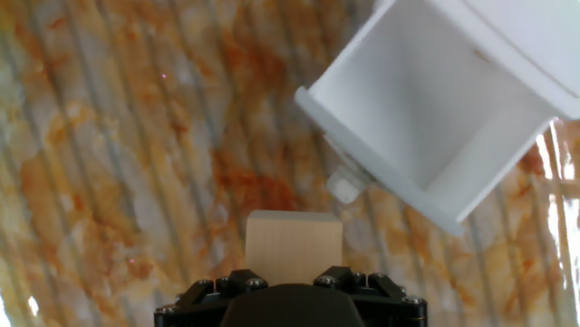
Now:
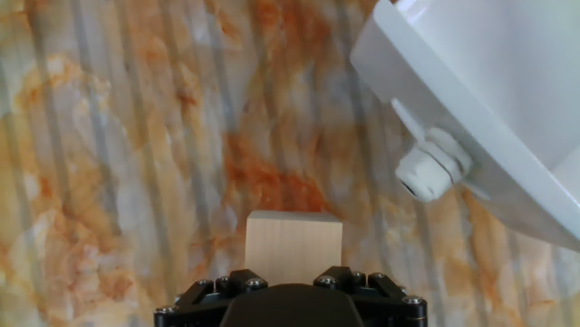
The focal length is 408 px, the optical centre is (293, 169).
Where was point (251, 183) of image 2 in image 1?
[235, 186]
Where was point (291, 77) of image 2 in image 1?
[258, 103]
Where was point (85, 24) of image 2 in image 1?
[93, 74]
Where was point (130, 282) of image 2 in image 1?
[152, 265]
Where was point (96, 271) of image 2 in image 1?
[124, 259]
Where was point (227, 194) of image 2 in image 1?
[218, 196]
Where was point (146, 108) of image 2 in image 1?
[149, 136]
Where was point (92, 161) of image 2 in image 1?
[112, 180]
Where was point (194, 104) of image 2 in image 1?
[185, 131]
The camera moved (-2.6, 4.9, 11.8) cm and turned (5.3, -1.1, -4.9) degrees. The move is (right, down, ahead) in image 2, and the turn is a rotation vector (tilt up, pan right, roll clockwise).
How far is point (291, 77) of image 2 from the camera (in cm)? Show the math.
Match in image 1: (258, 103)
Lens distortion: small
Corrected for the turn = (258, 103) rotated by (-5.3, 1.1, 4.9) degrees = (270, 139)
Disparity in y = 139 - 77 = 62 px
Pixels from centre = 139 - 169 = -30 px
Depth = (focal length * move down - pixels from centre * move ahead) / disparity = (408 * 4.9 - (-30) * 11.8) / 62 = (1999.2 - (-354)) / 62 = 2353.2 / 62 = 38.0 cm
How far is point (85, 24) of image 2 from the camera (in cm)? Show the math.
Match in image 1: (93, 74)
Lens distortion: small
Corrected for the turn = (93, 74) rotated by (-5.3, 1.1, 4.9) degrees = (113, 98)
Disparity in y = 98 - 24 = 74 px
Pixels from centre = 98 - 169 = -71 px
Depth = (focal length * move down - pixels from centre * move ahead) / disparity = (408 * 4.9 - (-71) * 11.8) / 74 = (1999.2 - (-837.8)) / 74 = 2837 / 74 = 38.3 cm
